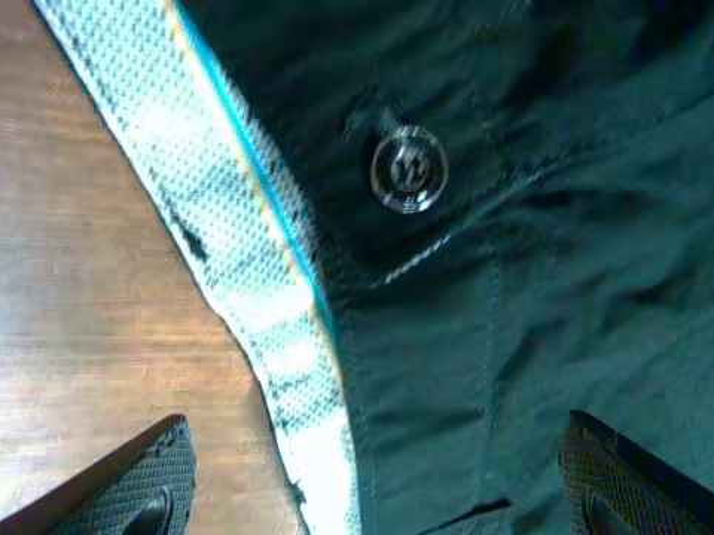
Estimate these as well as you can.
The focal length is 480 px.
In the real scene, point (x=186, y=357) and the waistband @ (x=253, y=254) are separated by 29 mm, point to point.
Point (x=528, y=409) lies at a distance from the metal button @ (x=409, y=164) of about 83 mm.
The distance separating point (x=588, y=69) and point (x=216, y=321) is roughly 100 mm.
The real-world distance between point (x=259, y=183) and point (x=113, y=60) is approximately 32 mm.
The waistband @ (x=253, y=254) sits 104 mm from the camera.
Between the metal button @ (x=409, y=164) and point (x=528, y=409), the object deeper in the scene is point (x=528, y=409).
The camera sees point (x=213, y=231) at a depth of 101 mm.
